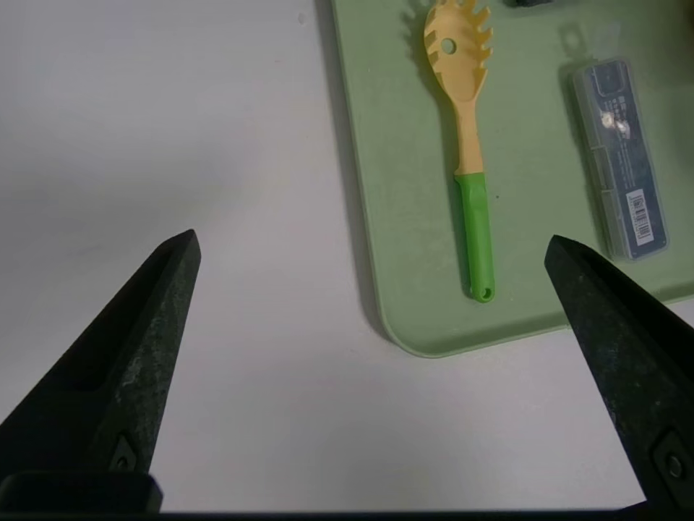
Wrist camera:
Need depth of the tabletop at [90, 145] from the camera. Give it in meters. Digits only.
0.236
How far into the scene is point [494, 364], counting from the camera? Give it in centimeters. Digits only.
29.6
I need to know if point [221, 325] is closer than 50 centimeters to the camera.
yes
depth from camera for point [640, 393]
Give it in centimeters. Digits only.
8.6
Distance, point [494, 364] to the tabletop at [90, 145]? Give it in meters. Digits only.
0.265
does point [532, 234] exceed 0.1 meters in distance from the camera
yes
